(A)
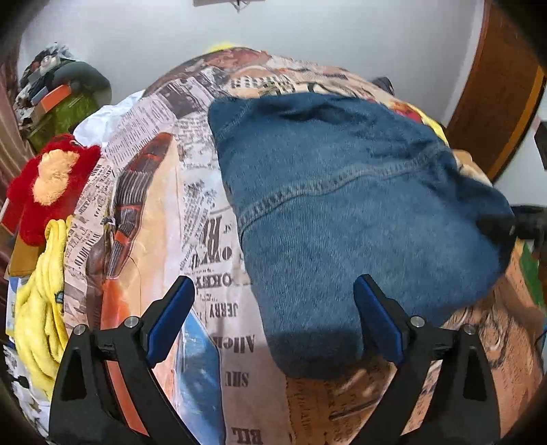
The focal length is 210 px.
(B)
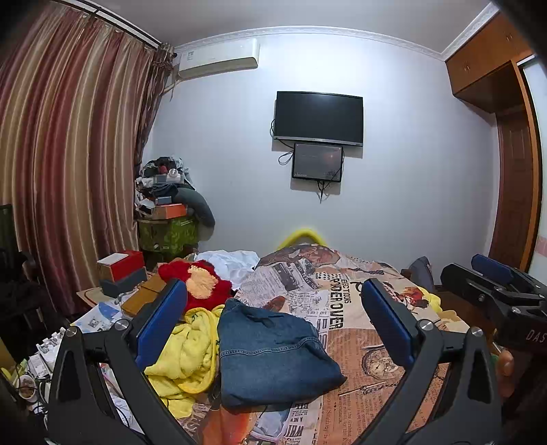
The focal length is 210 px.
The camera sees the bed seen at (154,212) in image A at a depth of 253 mm.
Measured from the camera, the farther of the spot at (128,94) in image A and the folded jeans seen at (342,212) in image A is the spot at (128,94) in image A.
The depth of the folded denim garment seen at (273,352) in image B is 394 mm.
